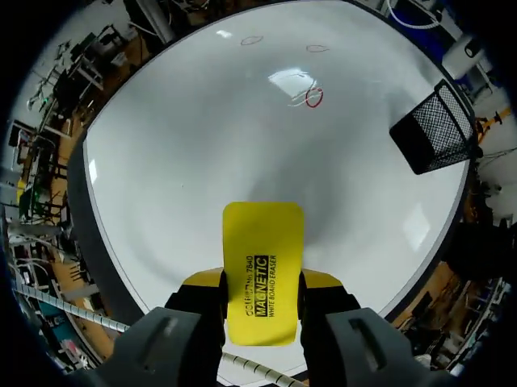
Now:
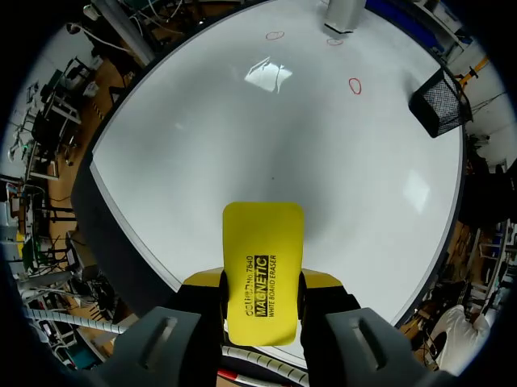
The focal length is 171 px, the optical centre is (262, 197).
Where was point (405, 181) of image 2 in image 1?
[344, 221]
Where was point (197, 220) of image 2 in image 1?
[130, 207]
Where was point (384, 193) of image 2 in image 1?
hidden
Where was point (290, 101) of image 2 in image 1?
[224, 112]
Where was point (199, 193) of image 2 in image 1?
[135, 187]
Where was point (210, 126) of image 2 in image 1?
[156, 131]
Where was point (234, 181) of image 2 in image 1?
[157, 182]
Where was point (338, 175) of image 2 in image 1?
[244, 196]
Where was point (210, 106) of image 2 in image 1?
[163, 111]
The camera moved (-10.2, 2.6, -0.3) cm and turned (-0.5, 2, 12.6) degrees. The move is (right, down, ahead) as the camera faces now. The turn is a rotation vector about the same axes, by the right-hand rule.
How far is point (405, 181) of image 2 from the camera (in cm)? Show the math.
Same point in image 1: (344, 221)
Lens distortion: too large to triangulate
Depth by eye ≈ 16.0 cm
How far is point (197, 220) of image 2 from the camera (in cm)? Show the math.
Same point in image 1: (130, 207)
Lens distortion: too large to triangulate
Depth by eye ≈ 17.1 cm
